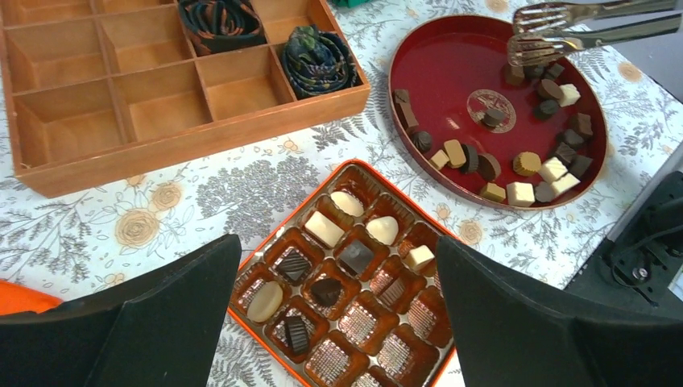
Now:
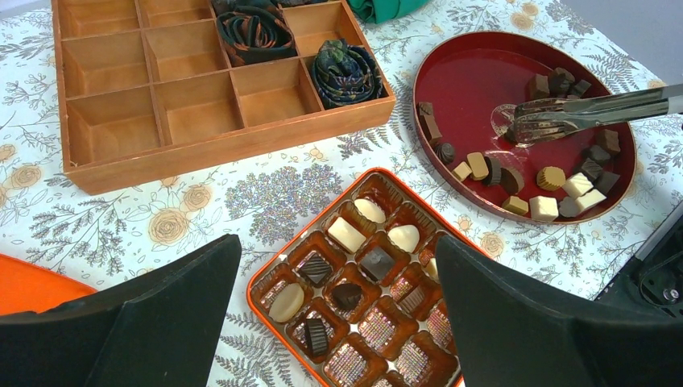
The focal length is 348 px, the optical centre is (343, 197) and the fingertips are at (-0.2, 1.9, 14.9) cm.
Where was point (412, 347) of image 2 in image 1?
[394, 339]
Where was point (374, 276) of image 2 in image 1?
[353, 271]
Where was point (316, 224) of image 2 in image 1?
[292, 220]
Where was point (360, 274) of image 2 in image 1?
[339, 269]
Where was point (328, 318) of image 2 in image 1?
[308, 315]
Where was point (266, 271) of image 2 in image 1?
[242, 270]
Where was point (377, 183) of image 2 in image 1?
[354, 175]
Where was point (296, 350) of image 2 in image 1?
[275, 350]
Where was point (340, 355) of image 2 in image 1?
[322, 351]
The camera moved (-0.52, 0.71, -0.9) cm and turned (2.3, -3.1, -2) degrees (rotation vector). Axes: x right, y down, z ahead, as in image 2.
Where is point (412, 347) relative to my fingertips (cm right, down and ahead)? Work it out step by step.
Same point in image 1: (394, 339)
Lens distortion: small
With the camera's turn undone = (394, 339) rotated by (-2.3, 3.1, 2) degrees = (409, 359)
Shift in y = 359 - 347 = 12 px
Pixels from centre = 359 - 197 = 162 px
Depth = (focal length * move down - pixels from centre * move ahead) / shift = (348 * 0.71 - 162 * (-0.9)) / 12 = (247.08 - (-145.8)) / 12 = 392.88 / 12 = 32.7 cm
Right of the camera = (x - centre x) * depth / focal length = (412 - 343) * 32.7 / 348 = 6.5 cm
Down from the camera = (y - centre y) * depth / focal length = (347 - 197) * 32.7 / 348 = 14.1 cm
Offset = (right, down, depth) - fingertips = (6.5, 14.1, 32.7) - (-0.2, 1.9, 14.9) = (6.7, 12.2, 17.8) cm
Between the fingers? no
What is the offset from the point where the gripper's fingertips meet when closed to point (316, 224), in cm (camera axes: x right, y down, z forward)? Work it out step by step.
Same point in image 1: (292, 220)
Lens distortion: small
With the camera's turn undone = (292, 220) rotated by (-2.3, 3.1, 2) degrees = (310, 232)
Shift in y = 232 - 224 = 8 px, too small to triangulate
Estimated depth: about 32.3 cm
Right of the camera = (x - centre x) * depth / focal length = (316 - 343) * 32.3 / 348 = -2.5 cm
Down from the camera = (y - centre y) * depth / focal length = (224 - 197) * 32.3 / 348 = 2.5 cm
Offset = (right, down, depth) - fingertips = (-2.5, 2.5, 32.3) - (-0.2, 1.9, 14.9) = (-2.3, 0.6, 17.4) cm
Between the fingers? no
